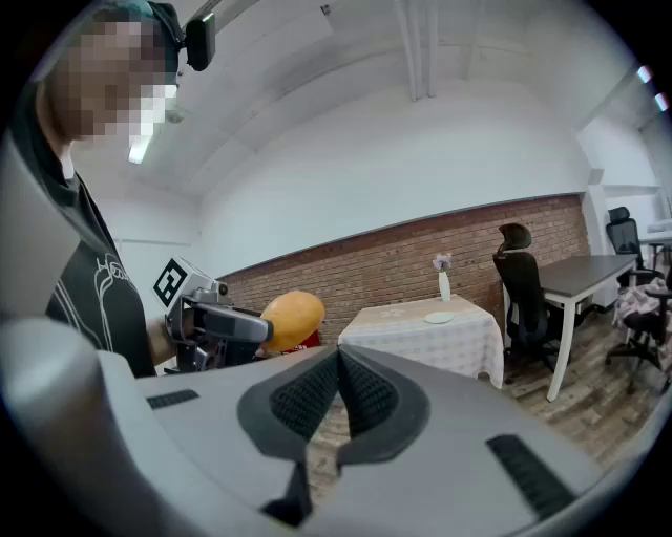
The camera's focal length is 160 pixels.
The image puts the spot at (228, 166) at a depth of 2063 mm.
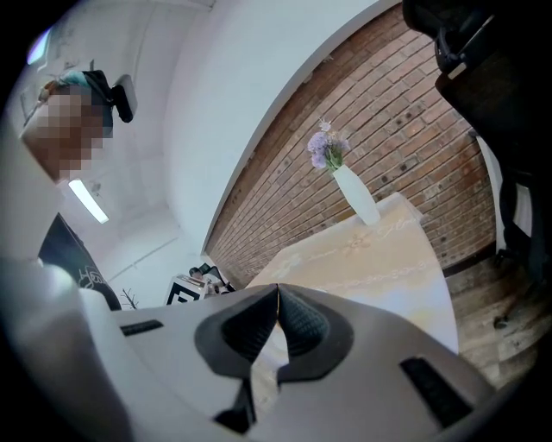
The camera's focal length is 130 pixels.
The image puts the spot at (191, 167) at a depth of 1285 mm.
